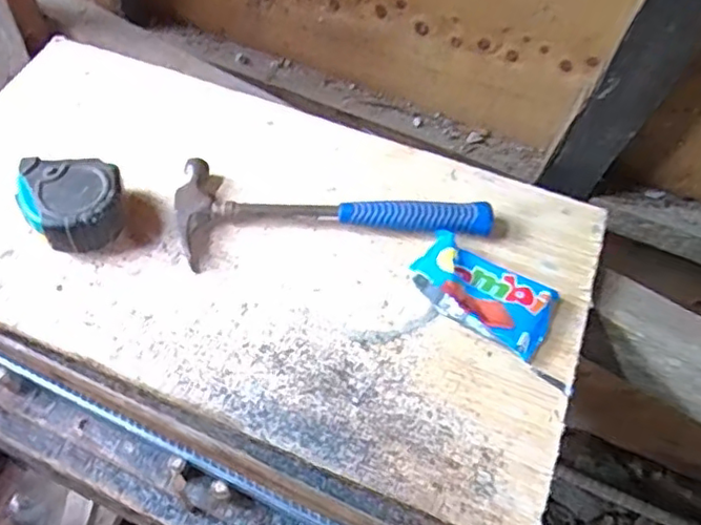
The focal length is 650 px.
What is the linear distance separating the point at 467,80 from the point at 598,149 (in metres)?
0.161

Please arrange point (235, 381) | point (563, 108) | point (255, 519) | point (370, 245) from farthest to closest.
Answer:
point (563, 108) > point (370, 245) > point (235, 381) > point (255, 519)

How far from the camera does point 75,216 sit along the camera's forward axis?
0.482 meters

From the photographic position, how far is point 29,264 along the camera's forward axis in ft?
1.658

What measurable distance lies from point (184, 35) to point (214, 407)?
54.5cm

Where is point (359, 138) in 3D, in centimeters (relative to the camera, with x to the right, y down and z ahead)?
(0.8, -11.7, 61.2)

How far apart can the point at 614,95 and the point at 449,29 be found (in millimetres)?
180

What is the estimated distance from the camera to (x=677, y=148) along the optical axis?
702mm

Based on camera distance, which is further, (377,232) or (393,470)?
(377,232)

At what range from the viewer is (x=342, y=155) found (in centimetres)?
59.9

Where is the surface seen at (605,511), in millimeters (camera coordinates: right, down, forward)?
(502, 493, 1317)

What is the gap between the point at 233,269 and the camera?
20.61 inches

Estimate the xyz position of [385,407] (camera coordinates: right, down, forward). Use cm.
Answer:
(2.5, 10.5, 47.1)

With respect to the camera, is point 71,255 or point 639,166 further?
point 639,166

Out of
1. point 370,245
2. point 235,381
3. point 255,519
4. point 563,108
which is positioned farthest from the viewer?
point 563,108

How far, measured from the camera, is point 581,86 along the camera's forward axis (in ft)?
2.256

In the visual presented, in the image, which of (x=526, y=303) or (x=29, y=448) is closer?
(x=29, y=448)

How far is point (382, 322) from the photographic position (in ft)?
1.665

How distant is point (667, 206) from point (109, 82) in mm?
620

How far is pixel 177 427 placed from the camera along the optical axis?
1.430 feet

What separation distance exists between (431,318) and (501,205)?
0.440ft

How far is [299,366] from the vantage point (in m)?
0.482

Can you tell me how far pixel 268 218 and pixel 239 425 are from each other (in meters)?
0.176
